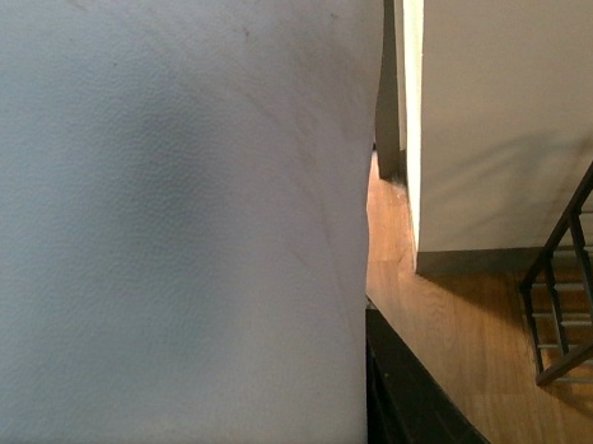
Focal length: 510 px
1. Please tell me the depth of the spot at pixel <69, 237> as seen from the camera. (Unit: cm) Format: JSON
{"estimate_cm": 6.5}
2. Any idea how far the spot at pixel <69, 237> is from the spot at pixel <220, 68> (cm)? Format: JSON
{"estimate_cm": 3.0}
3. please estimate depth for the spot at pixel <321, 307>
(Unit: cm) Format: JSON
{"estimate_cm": 7.1}
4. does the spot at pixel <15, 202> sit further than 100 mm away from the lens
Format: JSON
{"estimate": false}
